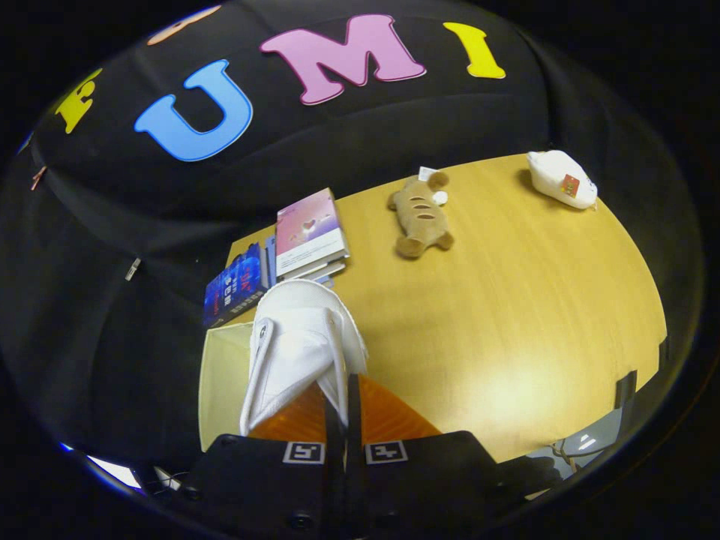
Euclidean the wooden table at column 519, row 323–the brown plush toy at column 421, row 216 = 12 inches
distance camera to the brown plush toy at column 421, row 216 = 19 inches
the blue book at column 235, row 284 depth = 22 inches
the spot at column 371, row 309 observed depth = 19 inches
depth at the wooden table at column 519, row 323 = 14 inches
